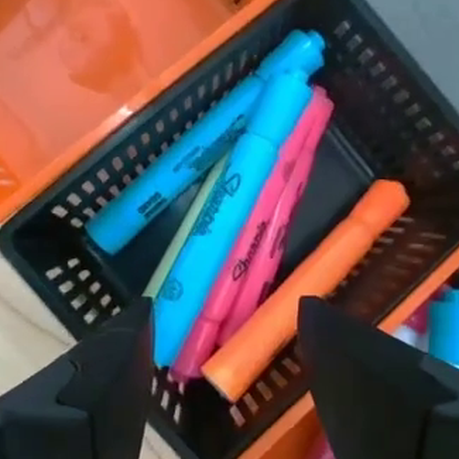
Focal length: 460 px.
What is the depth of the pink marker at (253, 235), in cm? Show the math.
Actual size ≈ 13.2 cm
Edges: (180, 382), (326, 91)
Apparent size = sqrt((326 - 180)^2 + (382 - 91)^2) = 326 px
Depth = focal length * actual size / apparent size = 460 * 13.2 / 326 = 18.6 cm
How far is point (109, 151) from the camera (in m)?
0.153
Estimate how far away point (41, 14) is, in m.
0.204
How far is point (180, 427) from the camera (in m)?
0.158
